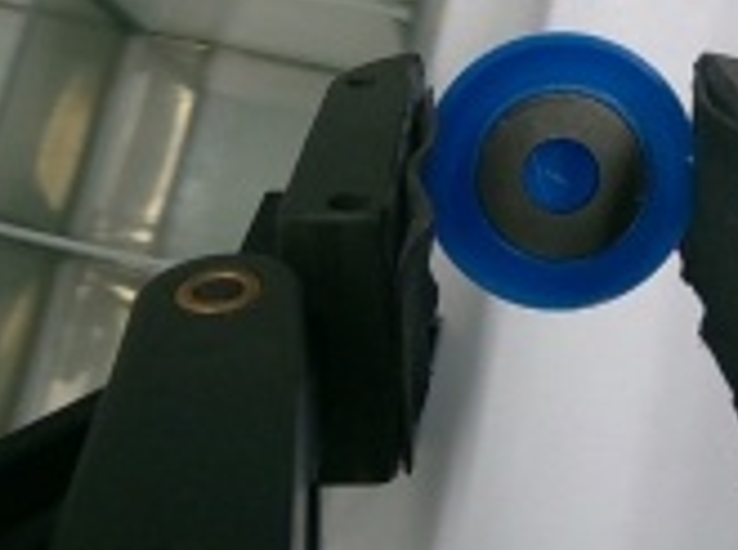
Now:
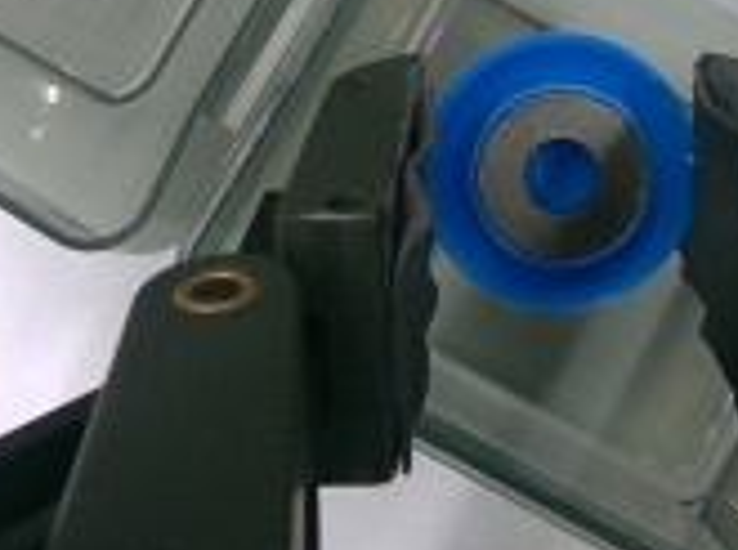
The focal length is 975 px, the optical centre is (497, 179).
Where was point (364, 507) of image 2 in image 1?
out of view
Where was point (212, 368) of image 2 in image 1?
on the gripper
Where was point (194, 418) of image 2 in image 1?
on the gripper
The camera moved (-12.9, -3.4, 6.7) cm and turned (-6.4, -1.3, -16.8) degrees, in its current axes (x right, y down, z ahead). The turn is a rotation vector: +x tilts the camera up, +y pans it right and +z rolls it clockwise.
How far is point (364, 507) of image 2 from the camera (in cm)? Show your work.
In image 1: out of view, so can't triangulate
Depth ≈ 12.9 cm
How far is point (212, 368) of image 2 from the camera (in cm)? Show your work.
In image 1: it moves with the camera, so can't triangulate
Depth ≈ 6.5 cm
